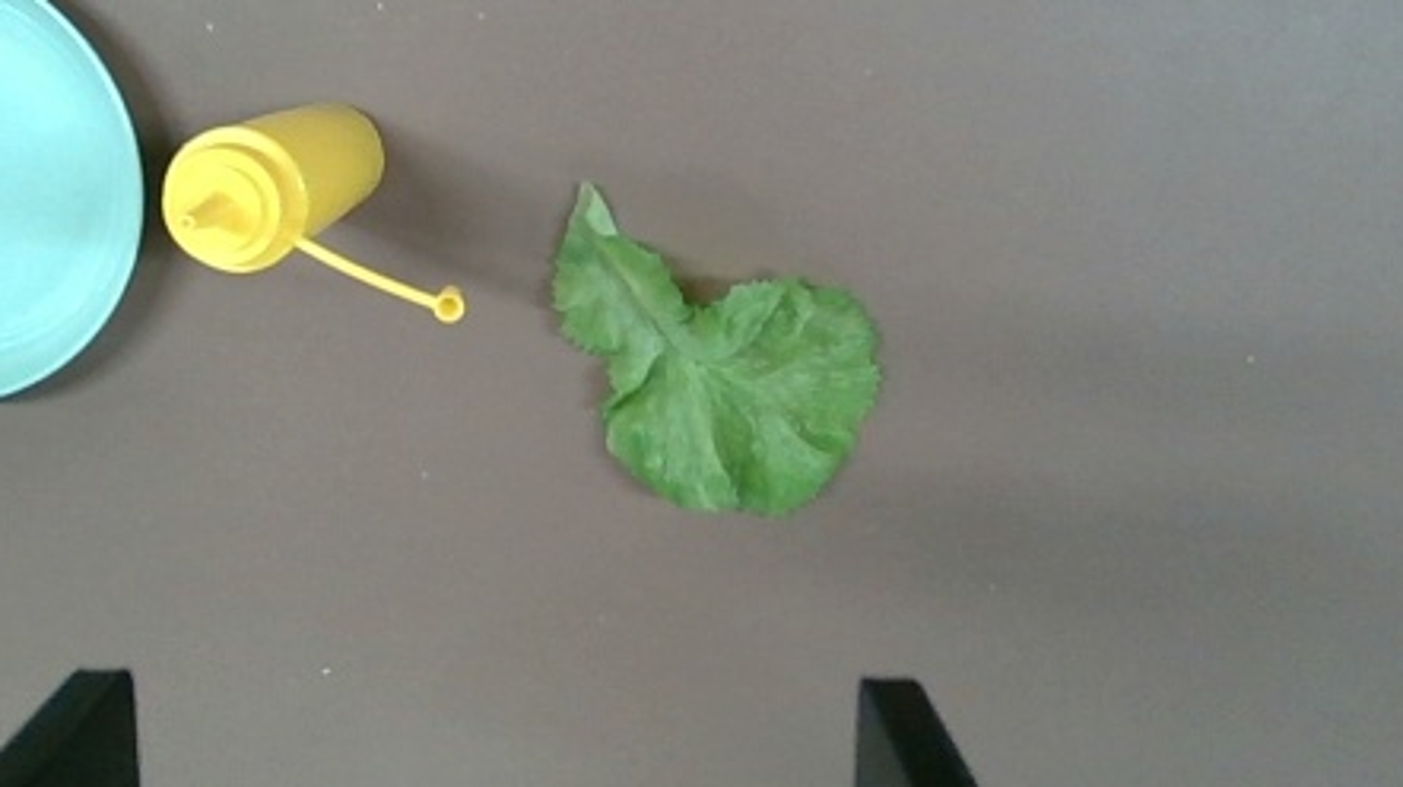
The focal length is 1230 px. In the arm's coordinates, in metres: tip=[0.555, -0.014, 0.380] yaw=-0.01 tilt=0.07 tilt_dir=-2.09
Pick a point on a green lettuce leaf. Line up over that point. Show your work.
Green lettuce leaf: at (741, 404)
Going straight down, the gripper lands at: (584, 245)
Gap right in the image ≈ 0.068 m
Gap up in the image ≈ -0.070 m
Image right, in the arm's axes = (cos(yaw), sin(yaw)) = (cos(-0.01), sin(-0.01)) = (1.000, -0.010)
Image up, in the arm's axes = (-sin(yaw), cos(yaw)) = (0.010, 1.000)
Move = gap right * image right + gap up * image up = 0.068 * (1.000, -0.010) + (-0.070) * (0.010, 1.000) = (0.067, -0.071) m
New position = tip + move = (0.555, -0.014) + (0.067, -0.071) = (0.622, -0.085) m
Length of the move = sqrt(0.067^2 + (-0.071)^2) = 0.098 m
Lined up before moving (within 0.02 m)? 0.098 >= 0.02, so no
